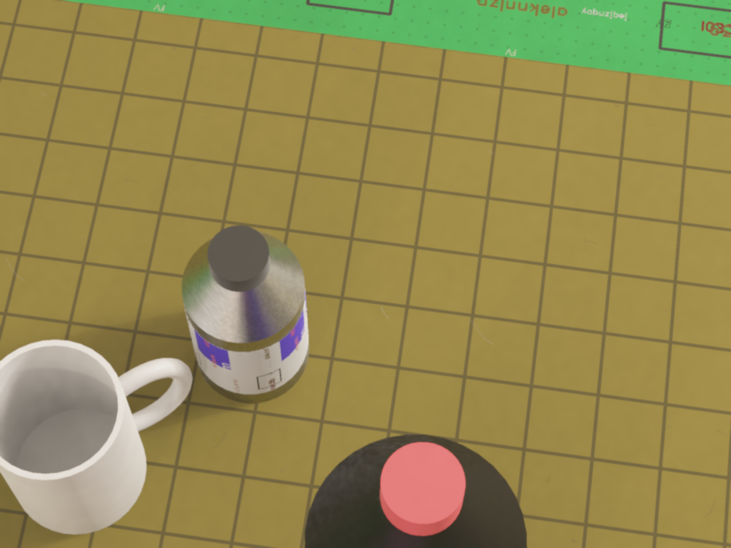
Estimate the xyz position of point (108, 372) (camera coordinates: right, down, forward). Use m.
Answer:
(-0.126, 0.049, 0.861)

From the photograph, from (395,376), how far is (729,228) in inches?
8.35

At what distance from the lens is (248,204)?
1.008 meters

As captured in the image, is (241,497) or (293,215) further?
(293,215)

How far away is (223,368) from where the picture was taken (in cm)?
91.6

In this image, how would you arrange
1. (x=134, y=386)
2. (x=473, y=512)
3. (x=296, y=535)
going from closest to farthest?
(x=473, y=512), (x=134, y=386), (x=296, y=535)

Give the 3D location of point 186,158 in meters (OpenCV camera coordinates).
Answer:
(-0.104, -0.067, 1.020)

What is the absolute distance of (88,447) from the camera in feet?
3.100

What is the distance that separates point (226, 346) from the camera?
2.898 feet

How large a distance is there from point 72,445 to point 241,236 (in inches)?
6.81

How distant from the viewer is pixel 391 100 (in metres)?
1.036

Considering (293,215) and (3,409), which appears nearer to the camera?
(3,409)

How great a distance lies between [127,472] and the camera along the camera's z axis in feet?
2.940

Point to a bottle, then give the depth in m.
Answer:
(247,315), 0.868 m

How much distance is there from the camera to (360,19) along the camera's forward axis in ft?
5.926

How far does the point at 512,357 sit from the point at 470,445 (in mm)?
56

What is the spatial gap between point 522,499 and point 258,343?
17.3 cm

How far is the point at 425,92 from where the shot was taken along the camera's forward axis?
1.038m
